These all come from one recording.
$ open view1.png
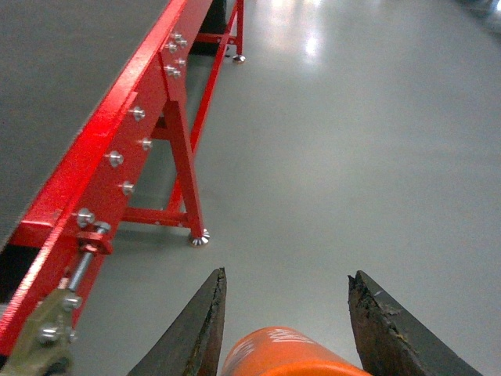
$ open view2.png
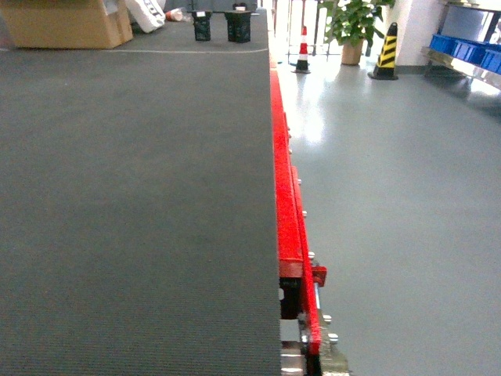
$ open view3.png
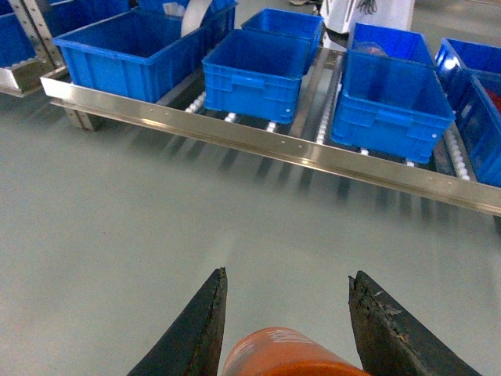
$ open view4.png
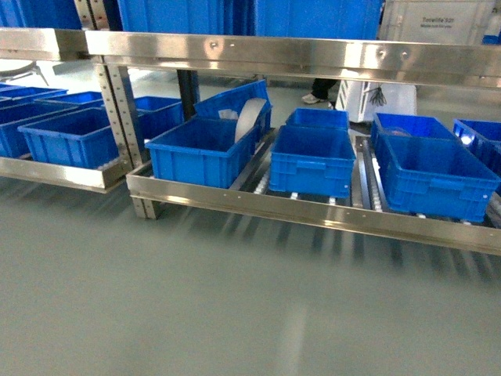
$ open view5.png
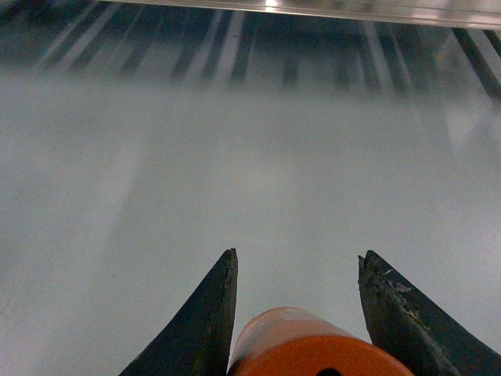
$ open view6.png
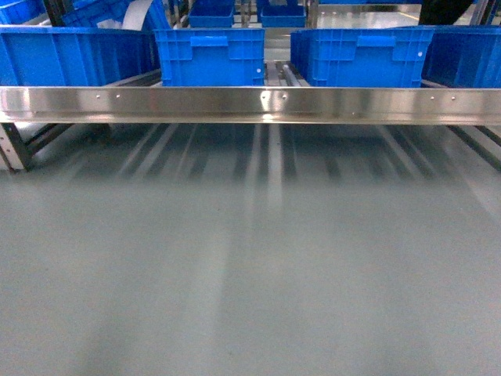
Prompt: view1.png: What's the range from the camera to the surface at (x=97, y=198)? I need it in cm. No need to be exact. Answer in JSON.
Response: {"result_cm": 34}

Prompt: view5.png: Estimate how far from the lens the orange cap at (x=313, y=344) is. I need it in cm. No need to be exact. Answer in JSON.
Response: {"result_cm": 6}

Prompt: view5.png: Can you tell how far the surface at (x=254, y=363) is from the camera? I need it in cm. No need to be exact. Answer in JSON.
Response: {"result_cm": 6}

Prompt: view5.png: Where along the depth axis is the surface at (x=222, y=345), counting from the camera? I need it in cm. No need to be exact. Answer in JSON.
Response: {"result_cm": 7}

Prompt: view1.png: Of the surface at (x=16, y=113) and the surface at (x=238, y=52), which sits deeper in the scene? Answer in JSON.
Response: {"result": "surface at (x=238, y=52)"}

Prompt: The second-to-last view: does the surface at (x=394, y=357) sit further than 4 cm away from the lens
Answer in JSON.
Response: {"result": true}

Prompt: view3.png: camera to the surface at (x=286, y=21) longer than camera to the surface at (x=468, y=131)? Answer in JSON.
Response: {"result": true}

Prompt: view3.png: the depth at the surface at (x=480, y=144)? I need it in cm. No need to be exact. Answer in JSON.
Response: {"result_cm": 100}

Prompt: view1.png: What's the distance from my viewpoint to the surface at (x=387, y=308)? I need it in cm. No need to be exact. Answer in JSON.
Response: {"result_cm": 8}

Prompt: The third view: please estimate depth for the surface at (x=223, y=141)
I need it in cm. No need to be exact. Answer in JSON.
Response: {"result_cm": 107}

